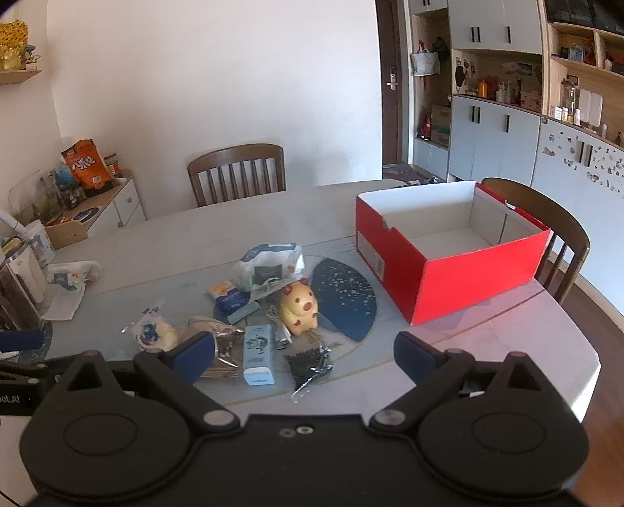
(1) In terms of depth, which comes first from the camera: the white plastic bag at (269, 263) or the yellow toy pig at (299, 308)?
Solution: yellow toy pig
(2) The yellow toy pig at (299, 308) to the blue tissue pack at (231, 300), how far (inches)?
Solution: 5.3
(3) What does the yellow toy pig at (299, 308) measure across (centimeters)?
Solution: 5.3
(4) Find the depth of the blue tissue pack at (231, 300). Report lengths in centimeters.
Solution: 42.9
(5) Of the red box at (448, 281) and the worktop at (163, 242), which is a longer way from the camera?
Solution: worktop
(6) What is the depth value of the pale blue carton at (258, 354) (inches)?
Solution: 12.6
